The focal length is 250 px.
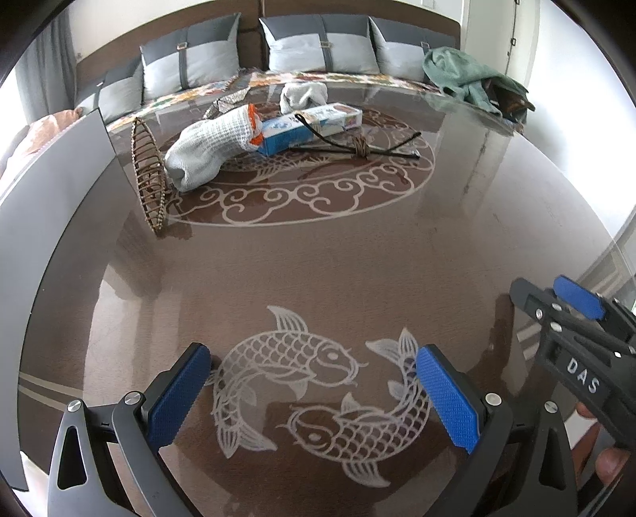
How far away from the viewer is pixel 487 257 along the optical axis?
150 millimetres

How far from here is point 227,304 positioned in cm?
13.0

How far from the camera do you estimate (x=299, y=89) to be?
9.92 inches

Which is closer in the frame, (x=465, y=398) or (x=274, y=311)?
(x=465, y=398)

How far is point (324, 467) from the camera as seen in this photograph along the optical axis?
0.275 feet

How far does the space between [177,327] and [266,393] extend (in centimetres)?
6.3

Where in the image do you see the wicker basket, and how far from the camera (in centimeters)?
(148, 175), 16.3 centimeters

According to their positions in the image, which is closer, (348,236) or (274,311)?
(274,311)

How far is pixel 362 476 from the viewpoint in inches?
3.16

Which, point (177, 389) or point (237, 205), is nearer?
point (177, 389)

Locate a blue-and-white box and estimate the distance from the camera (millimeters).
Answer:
(304,132), 222 millimeters

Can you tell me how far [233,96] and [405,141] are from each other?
20.5 cm

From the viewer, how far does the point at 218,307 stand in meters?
0.129

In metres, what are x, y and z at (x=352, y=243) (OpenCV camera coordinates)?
(0.026, -0.021, 0.155)

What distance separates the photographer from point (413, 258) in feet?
0.485

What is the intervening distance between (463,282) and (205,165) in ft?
0.694

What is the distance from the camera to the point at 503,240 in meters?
0.161

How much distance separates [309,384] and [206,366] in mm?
50

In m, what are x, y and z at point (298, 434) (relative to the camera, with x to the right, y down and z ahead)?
(-0.006, 0.071, 0.093)

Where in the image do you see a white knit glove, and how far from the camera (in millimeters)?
(207, 147), 165 millimeters
